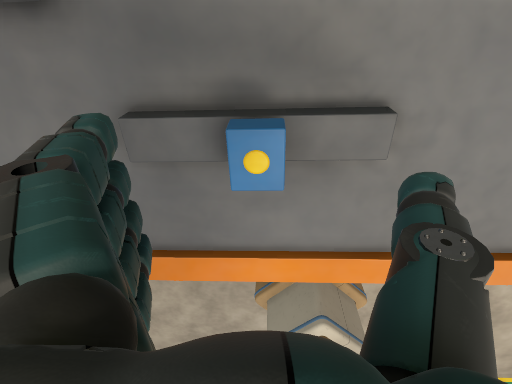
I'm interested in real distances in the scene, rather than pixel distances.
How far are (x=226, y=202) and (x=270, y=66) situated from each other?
0.171m

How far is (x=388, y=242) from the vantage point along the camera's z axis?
38.4 centimetres

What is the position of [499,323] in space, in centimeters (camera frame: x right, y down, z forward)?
(162.6, 87.8, 184.9)

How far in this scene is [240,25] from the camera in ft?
0.837

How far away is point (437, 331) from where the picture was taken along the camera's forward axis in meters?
0.077

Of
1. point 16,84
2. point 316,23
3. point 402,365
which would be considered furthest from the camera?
point 16,84

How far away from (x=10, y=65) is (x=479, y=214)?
0.563m

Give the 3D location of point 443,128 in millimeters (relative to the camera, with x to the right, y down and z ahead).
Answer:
(201, -68, 297)

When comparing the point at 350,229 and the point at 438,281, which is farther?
the point at 350,229

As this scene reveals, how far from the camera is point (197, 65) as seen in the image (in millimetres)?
275

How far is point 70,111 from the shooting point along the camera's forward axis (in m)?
0.306

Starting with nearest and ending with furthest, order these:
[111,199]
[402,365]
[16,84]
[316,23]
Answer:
[402,365]
[111,199]
[316,23]
[16,84]

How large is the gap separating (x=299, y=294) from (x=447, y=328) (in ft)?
3.149

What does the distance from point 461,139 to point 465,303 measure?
28.5 centimetres

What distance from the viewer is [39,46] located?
10.72 inches

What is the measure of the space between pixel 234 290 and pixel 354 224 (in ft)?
5.134

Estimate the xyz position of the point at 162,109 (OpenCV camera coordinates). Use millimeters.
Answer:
(-101, -89, 300)

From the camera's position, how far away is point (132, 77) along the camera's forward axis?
0.284m

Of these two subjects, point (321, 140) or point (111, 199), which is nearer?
point (111, 199)

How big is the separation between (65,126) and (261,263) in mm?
312

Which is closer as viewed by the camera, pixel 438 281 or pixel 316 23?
pixel 438 281

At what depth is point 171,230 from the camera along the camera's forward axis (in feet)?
1.280

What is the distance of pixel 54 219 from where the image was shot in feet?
0.202
